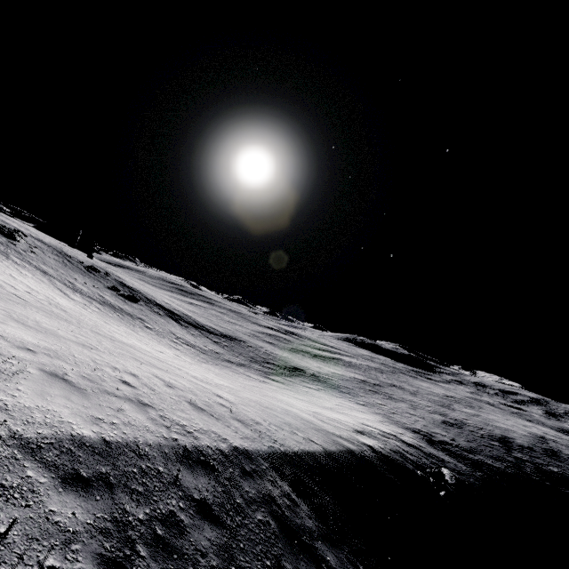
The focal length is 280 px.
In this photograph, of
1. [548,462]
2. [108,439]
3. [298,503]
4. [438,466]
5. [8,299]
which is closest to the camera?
[108,439]

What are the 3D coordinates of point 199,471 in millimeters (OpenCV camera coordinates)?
(-1771, 3903, 5934)

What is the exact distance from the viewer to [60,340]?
8.76 meters

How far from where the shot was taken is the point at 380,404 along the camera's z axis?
134 ft

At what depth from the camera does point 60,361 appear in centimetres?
692

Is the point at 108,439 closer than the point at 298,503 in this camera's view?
Yes

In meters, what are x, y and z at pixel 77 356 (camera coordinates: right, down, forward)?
(-5.65, 1.98, 7.78)

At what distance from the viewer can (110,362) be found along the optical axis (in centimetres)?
895

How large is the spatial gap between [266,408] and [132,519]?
10970 millimetres

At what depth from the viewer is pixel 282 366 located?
45.8m

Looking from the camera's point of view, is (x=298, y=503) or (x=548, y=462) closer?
(x=298, y=503)

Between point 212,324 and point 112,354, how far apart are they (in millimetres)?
49793

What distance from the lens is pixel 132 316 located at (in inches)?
1314

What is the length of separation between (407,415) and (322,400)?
1585 centimetres

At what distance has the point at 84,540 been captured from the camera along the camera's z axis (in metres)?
3.47

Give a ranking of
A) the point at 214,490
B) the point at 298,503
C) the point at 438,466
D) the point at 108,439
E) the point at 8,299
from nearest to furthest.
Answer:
the point at 108,439, the point at 214,490, the point at 298,503, the point at 8,299, the point at 438,466

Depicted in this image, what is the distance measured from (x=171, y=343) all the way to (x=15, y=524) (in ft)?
96.8

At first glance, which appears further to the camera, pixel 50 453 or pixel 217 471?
pixel 217 471

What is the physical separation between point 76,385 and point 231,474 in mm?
3998

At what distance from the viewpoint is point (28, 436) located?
3980 millimetres

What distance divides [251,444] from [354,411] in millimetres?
26403

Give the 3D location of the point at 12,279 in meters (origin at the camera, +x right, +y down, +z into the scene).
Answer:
(-17.08, -0.31, 17.83)

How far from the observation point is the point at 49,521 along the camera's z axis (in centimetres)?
334
